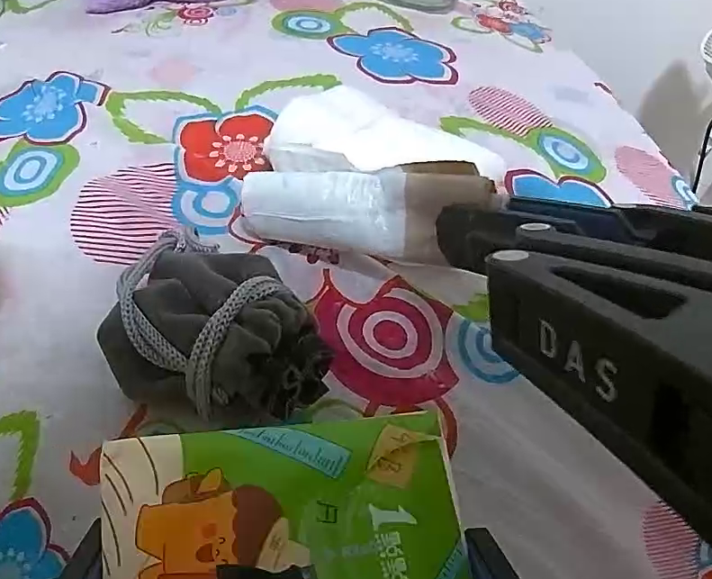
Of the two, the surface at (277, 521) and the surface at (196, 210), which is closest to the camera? The surface at (277, 521).
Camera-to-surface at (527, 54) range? 39.4 centimetres.
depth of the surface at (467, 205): 16.5 centimetres.
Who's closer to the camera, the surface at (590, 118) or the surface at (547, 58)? The surface at (590, 118).
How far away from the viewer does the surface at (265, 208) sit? 19.7 centimetres.
